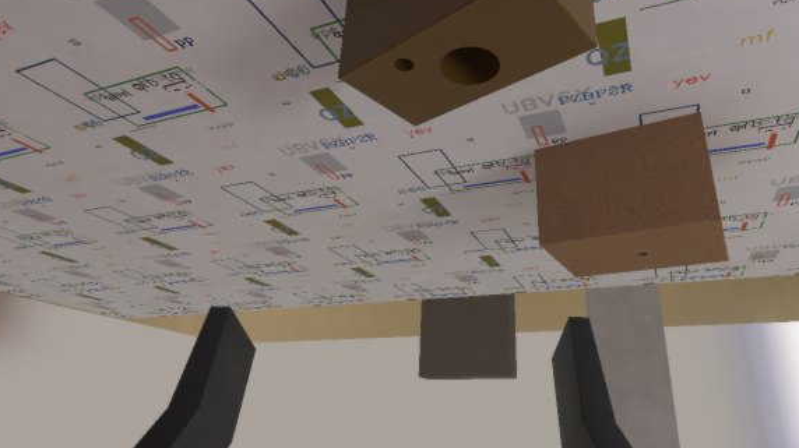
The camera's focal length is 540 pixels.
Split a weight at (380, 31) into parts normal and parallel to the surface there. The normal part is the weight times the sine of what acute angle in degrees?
0
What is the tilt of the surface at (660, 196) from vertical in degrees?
0
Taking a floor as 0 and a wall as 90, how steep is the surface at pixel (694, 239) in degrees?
0
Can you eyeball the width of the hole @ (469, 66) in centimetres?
2.2
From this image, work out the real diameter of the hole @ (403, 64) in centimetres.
0.7
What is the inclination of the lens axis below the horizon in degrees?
21
